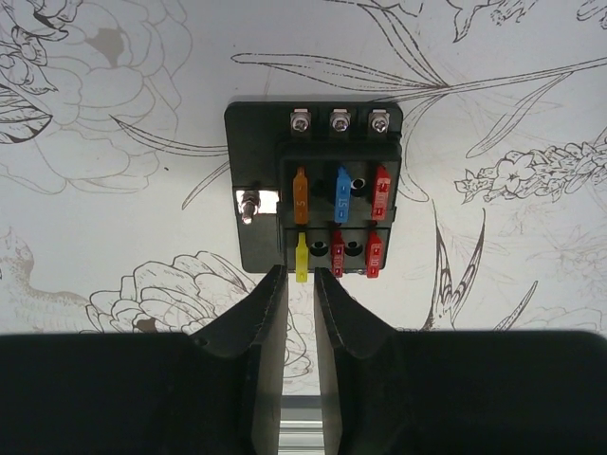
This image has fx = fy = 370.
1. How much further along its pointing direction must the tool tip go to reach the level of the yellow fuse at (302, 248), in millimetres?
Roughly 11 mm.
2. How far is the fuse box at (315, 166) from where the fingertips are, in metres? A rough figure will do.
Roughly 0.04 m.
